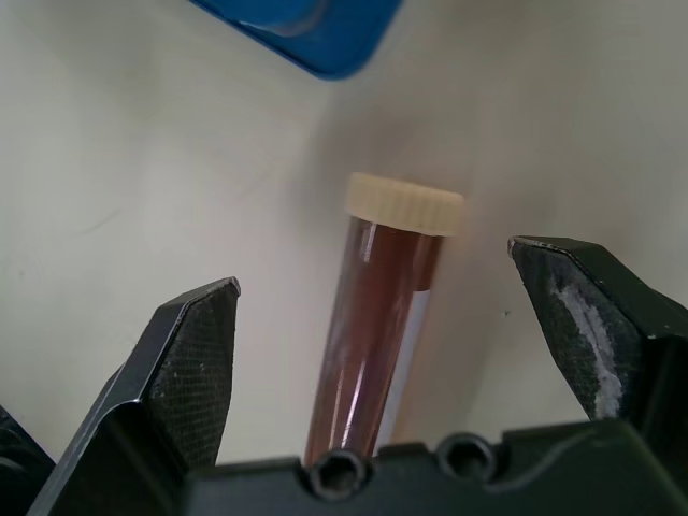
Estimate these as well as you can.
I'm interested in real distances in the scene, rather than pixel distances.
pixel 284,247 to pixel 528,249 dist ... 9 centimetres
pixel 420,217 distance to camera ... 11 centimetres
pixel 284,247 camera range ... 15 centimetres
